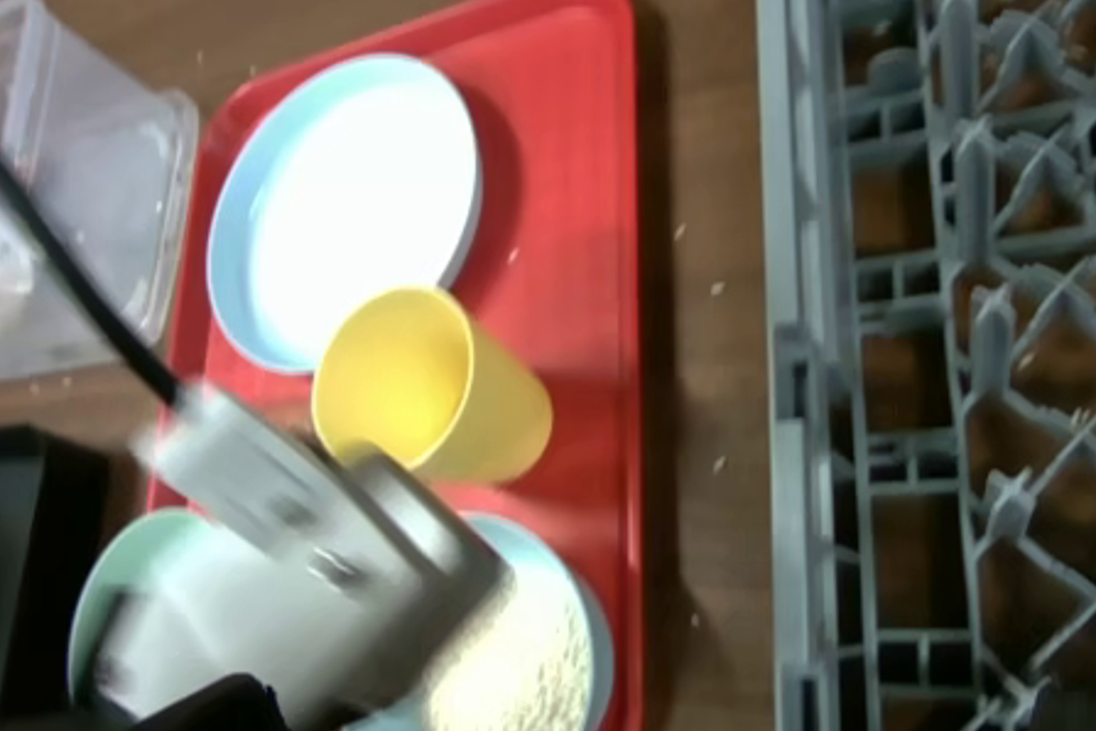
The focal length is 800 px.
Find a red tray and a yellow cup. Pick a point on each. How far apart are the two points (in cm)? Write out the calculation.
Red tray: pixel (535, 45), depth ≈ 42.6 cm
Yellow cup: pixel (425, 391), depth ≈ 34.8 cm
Offset in the image plane ≈ 19.3 cm
Depth offset = 42.6 - 34.8 = 7.8 cm
Distance = √(offset in the image plane² + depth offset²) = √(19.3² + 7.8²) = 20.8 cm
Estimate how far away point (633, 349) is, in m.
0.346
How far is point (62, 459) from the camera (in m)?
0.456
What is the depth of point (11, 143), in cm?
41.9
